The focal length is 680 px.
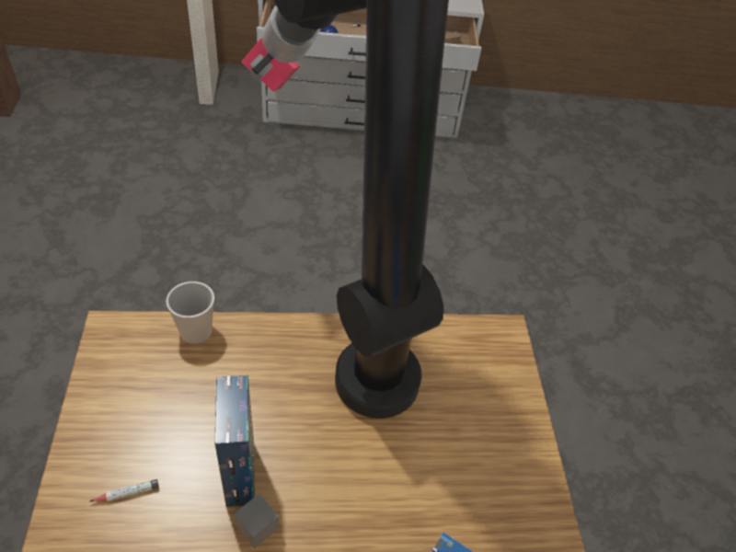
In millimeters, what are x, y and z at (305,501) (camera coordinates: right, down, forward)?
(-84, 305, 922)

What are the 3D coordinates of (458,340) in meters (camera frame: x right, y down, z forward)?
(0.149, 0.107, 1.124)

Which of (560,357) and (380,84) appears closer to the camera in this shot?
(380,84)

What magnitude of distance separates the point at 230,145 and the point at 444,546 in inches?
83.38

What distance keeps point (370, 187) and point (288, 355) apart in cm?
40.8

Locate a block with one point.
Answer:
(257, 521)

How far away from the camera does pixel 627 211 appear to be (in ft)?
8.61

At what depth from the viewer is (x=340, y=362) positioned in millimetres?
1035

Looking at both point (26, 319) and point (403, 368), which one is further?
point (26, 319)

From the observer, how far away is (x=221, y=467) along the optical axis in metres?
0.82

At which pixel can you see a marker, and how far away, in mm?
[128, 490], 901 mm

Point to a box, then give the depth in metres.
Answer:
(235, 440), 0.782 metres

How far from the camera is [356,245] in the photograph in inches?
93.94

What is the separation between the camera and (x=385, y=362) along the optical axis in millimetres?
951

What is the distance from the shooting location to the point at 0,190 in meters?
2.42

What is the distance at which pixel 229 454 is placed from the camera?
799 mm

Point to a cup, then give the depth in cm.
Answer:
(192, 304), 108.5 cm

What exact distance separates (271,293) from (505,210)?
952 mm

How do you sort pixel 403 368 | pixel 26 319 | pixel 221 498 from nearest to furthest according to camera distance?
1. pixel 221 498
2. pixel 403 368
3. pixel 26 319

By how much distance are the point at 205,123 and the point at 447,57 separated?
1033 mm

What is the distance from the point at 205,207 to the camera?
96.47 inches
